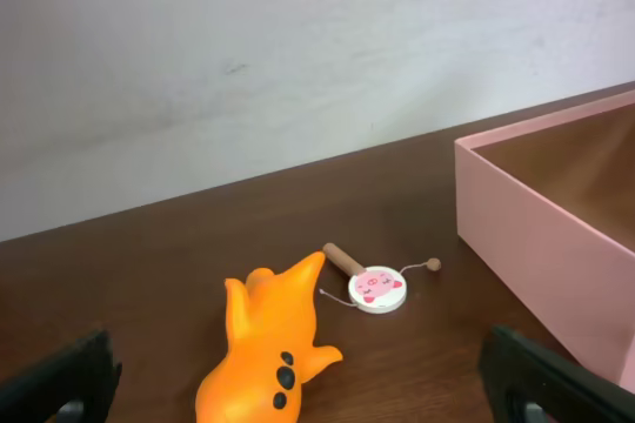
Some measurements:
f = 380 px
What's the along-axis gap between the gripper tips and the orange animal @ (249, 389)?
Roughly 7.6 centimeters.
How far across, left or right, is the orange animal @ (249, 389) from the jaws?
Estimate: 2.9 centimeters left.
